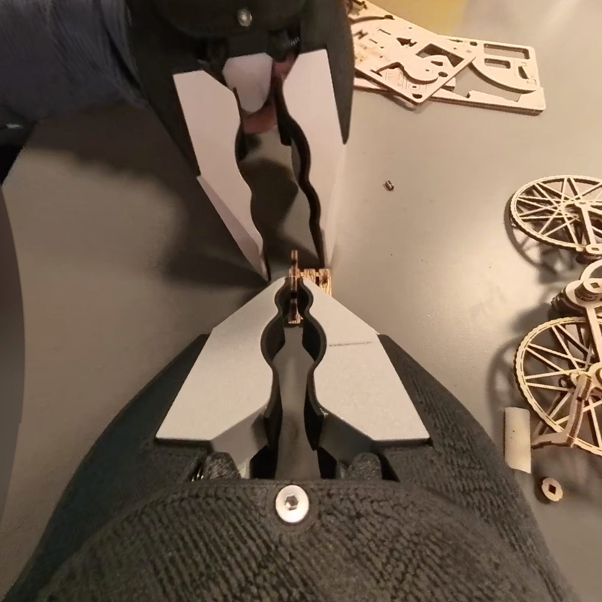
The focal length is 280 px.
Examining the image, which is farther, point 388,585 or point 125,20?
point 125,20

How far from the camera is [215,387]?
0.251 ft

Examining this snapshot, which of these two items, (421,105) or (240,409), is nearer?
(240,409)

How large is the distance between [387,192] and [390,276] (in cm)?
6.7

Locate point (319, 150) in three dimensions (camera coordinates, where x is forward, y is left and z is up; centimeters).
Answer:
(14.5, -0.9, 7.6)

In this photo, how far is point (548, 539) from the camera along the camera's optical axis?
12.5cm

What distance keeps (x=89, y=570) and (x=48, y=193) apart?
237mm

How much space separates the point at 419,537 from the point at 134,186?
235 mm

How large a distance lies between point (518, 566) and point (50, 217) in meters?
0.262

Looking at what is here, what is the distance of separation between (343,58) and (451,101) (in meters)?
0.154

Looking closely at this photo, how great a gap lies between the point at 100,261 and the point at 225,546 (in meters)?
0.182

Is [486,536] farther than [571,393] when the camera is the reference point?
No

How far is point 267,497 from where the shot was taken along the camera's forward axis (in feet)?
0.164

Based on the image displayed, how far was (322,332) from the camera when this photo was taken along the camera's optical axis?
0.097m

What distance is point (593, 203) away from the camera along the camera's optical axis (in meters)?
0.178

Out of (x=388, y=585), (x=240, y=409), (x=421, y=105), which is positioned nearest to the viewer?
(x=388, y=585)

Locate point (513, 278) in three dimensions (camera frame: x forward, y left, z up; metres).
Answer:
(0.177, -0.130, 0.014)

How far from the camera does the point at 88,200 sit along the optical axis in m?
0.191

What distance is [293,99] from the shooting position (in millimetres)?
136

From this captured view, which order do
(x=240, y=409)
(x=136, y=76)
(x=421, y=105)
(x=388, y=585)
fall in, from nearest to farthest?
(x=388, y=585), (x=240, y=409), (x=136, y=76), (x=421, y=105)

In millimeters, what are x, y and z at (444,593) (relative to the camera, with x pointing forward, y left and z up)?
(40, -20, -42)

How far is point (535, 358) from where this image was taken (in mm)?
156

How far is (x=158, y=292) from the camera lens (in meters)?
0.166
